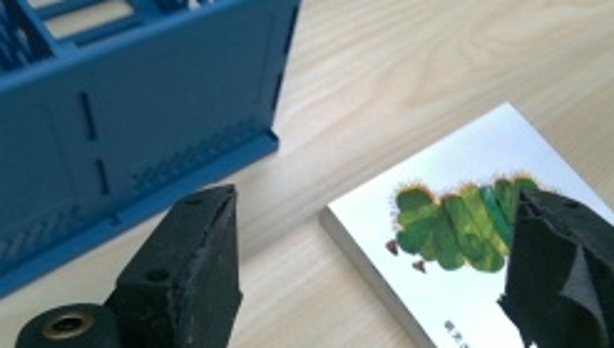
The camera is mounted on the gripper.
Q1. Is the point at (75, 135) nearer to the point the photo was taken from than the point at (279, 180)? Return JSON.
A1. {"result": true}

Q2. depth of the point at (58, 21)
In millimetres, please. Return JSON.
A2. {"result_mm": 281}

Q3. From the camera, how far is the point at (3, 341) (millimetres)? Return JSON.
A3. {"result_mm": 196}

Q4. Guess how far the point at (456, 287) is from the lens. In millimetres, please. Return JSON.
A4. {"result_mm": 225}

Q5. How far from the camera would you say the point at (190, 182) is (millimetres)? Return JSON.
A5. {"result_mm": 239}

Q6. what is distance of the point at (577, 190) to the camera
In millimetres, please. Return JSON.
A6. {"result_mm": 270}

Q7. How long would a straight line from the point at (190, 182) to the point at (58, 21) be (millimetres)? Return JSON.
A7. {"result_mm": 118}

